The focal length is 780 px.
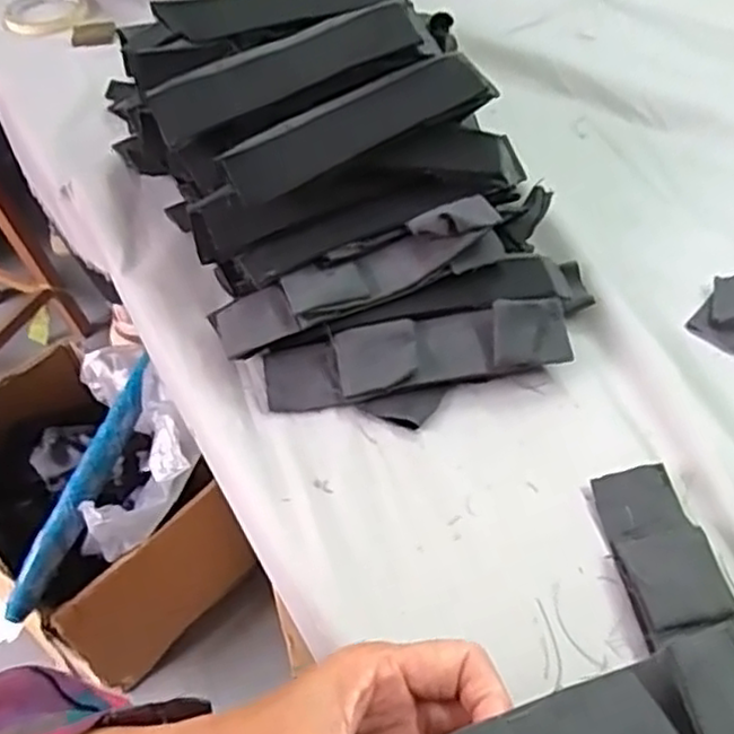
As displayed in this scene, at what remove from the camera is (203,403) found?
53.1cm

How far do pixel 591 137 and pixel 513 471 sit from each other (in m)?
0.371

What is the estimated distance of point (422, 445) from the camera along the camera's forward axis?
1.590 ft

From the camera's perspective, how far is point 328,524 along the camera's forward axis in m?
0.456

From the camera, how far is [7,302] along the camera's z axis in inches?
65.31

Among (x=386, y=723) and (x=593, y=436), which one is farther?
(x=593, y=436)

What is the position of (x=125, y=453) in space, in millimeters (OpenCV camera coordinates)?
(-341, 125, 1098)

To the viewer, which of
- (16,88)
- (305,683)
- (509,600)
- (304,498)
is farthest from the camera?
(16,88)

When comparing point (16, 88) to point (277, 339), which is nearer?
point (277, 339)

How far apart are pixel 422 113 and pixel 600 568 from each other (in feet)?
1.033

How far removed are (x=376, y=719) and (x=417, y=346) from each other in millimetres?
269

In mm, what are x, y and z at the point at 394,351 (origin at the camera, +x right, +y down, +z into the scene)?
(18, -9, 504)

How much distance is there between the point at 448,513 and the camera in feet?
1.478

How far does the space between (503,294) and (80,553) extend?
793mm

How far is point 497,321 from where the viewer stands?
494 mm

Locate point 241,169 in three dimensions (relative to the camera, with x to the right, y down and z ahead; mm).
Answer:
(-80, -124, 505)

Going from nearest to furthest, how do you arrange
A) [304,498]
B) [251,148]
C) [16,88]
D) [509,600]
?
1. [509,600]
2. [304,498]
3. [251,148]
4. [16,88]

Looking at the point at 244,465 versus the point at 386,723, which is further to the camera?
the point at 244,465

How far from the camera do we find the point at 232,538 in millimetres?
1158

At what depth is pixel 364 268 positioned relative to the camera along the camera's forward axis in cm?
52.3

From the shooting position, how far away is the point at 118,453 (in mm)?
1040

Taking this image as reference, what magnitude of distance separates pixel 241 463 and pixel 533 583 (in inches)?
7.73

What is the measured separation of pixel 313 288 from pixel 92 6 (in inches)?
24.50
